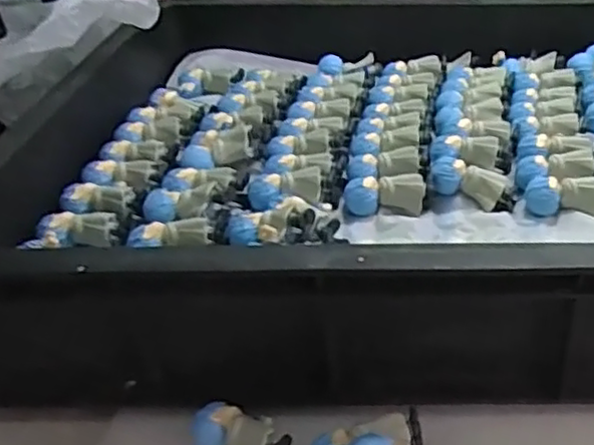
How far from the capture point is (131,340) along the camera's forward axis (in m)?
0.42

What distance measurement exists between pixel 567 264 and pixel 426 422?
0.14 metres

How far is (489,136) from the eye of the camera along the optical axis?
0.47 metres

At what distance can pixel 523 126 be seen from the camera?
19.22 inches

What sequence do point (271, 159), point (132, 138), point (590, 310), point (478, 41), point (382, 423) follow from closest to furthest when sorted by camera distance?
point (590, 310)
point (382, 423)
point (271, 159)
point (132, 138)
point (478, 41)

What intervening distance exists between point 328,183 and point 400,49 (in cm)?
24.0

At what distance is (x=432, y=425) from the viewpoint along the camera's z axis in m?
0.38

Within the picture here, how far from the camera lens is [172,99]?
600 mm

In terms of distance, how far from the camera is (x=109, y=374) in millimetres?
443

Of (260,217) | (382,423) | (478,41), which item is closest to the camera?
(382,423)

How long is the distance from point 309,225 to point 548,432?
19.6 centimetres

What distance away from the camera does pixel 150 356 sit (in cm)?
42.2

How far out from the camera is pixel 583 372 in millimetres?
354

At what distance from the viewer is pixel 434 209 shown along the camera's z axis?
1.545ft

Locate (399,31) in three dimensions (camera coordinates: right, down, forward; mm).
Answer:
(103, -190, 632)

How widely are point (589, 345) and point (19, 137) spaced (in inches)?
15.42

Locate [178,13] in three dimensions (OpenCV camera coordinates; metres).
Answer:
(-0.111, -0.207, 0.677)

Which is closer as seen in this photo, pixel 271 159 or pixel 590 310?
pixel 590 310

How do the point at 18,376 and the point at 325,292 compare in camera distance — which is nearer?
the point at 325,292

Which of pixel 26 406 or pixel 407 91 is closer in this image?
pixel 26 406

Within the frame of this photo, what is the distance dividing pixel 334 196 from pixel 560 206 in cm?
16.2

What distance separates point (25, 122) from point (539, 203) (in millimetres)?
358

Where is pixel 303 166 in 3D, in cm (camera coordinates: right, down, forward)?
(0.8, -4.1, 48.5)
